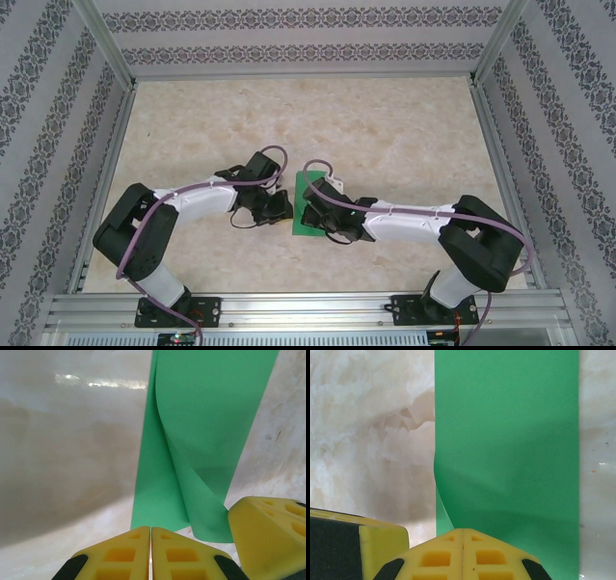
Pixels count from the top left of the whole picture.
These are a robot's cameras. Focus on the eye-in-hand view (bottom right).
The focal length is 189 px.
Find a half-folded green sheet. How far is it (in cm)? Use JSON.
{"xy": [511, 436], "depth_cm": 11.8}
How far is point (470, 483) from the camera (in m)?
0.130
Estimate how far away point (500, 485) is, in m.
0.121
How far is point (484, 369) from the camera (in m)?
0.125
